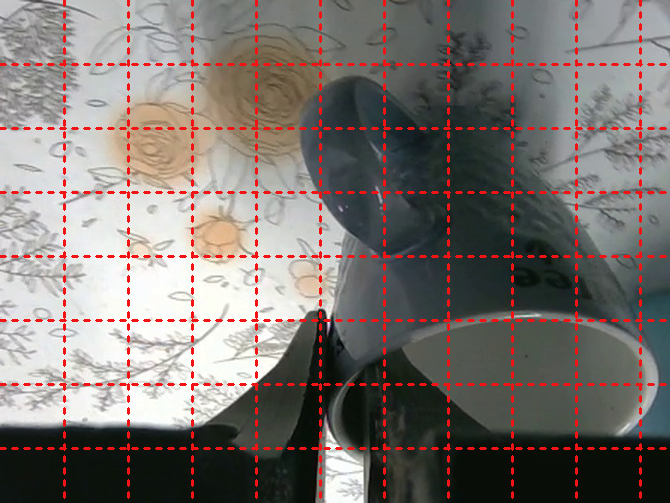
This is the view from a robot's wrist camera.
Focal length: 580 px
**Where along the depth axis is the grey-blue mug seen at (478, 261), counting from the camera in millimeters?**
Approximately 108 millimetres.

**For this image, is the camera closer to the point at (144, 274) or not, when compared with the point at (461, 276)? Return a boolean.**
False

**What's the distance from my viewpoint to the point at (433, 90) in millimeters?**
I'd estimate 177 millimetres.

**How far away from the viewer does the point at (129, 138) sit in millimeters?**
Maybe 191 millimetres.

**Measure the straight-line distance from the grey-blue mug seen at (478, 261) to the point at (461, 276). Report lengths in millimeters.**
Best guess: 5 millimetres.

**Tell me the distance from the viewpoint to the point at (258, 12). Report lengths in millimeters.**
168 millimetres, roughly.

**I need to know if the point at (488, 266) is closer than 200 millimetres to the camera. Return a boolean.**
True

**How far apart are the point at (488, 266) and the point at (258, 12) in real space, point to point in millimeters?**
About 108 millimetres, straight-line.

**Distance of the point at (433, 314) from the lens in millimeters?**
Somewhere near 103 millimetres.

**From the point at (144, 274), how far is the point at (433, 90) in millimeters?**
They're about 125 millimetres apart.

